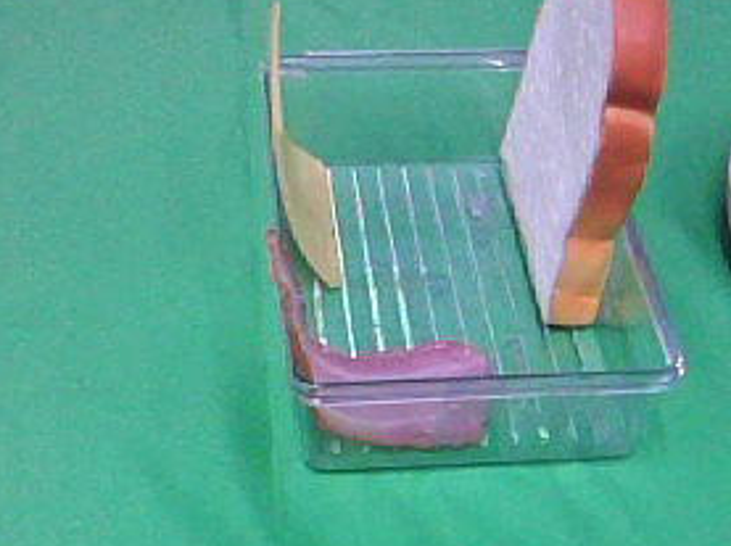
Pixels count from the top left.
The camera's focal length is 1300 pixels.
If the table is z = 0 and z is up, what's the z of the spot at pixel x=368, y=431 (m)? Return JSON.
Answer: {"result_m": 0.022}
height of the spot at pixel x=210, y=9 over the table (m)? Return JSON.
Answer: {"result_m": 0.000}
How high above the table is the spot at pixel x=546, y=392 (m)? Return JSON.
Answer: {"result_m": 0.041}
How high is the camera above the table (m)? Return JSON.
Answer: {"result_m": 0.355}
